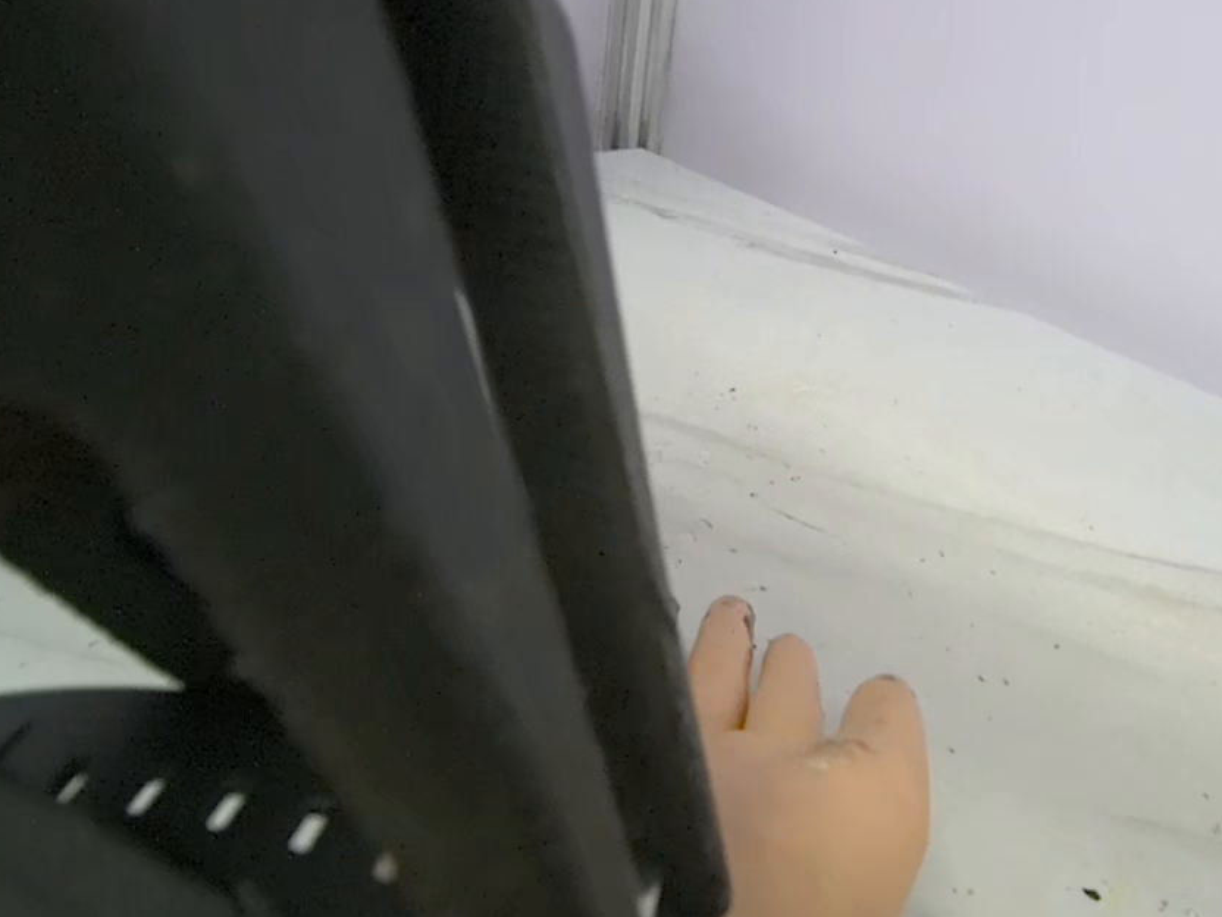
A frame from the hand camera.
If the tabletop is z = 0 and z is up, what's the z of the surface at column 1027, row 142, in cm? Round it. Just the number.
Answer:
7
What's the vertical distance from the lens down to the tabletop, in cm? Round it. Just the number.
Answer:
17
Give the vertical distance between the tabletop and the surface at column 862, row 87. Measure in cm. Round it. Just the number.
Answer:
7
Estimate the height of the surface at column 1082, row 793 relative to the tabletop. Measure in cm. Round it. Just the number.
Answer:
0
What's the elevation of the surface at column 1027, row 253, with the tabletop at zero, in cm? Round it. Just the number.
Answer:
2
